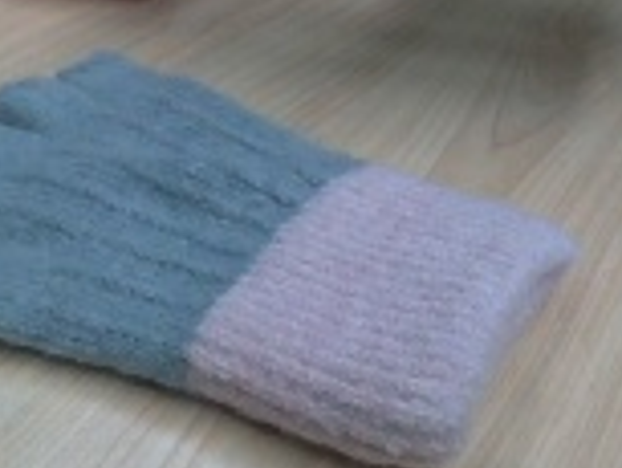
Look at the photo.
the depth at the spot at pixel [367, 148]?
Roughly 26 cm.

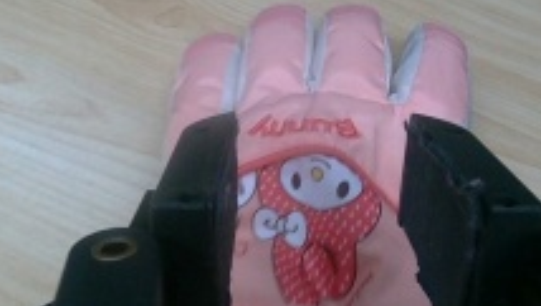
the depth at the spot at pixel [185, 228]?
Roughly 7 cm.

